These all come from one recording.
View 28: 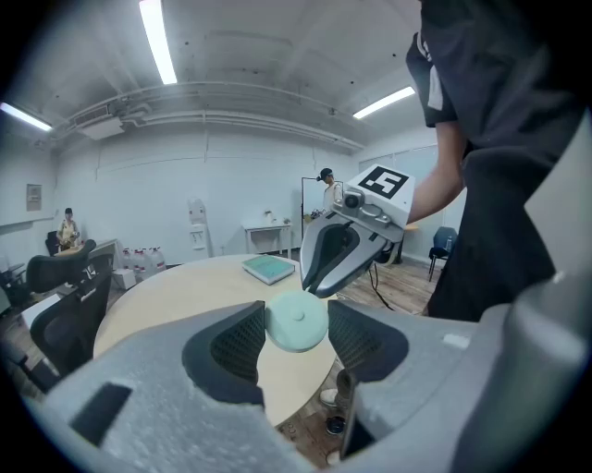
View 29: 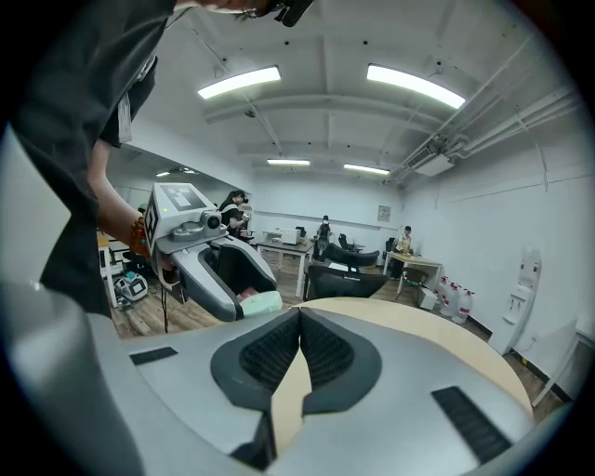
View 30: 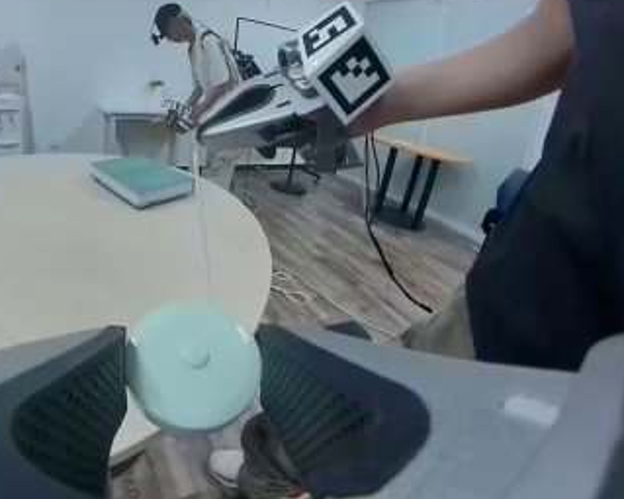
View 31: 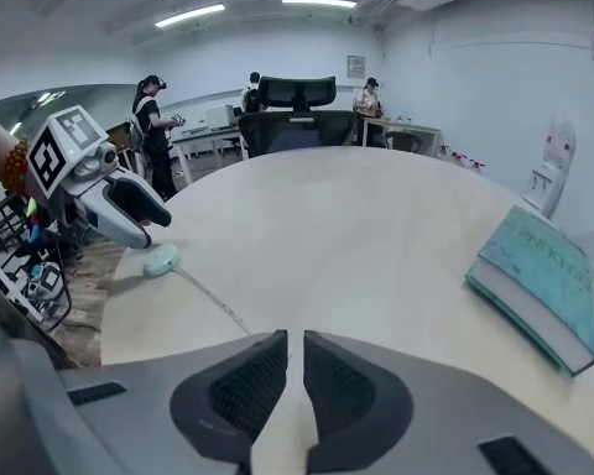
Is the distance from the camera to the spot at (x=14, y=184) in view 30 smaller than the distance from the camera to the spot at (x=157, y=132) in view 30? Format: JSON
{"value": true}

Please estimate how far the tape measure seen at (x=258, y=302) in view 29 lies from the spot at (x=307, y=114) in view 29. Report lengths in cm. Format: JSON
{"value_cm": 360}

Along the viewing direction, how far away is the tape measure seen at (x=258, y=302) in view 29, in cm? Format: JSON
{"value_cm": 13}

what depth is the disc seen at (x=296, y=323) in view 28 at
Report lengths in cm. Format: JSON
{"value_cm": 9}

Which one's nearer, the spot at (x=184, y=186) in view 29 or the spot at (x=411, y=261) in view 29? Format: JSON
{"value": "spot at (x=184, y=186) in view 29"}

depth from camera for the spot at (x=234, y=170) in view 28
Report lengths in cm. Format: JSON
{"value_cm": 256}

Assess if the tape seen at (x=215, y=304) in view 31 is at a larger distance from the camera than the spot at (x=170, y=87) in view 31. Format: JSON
{"value": false}

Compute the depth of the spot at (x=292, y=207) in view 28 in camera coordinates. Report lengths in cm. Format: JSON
{"value_cm": 326}

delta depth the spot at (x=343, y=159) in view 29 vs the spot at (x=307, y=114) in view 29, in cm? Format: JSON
{"value_cm": 131}

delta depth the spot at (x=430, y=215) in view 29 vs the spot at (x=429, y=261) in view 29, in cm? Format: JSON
{"value_cm": 44}

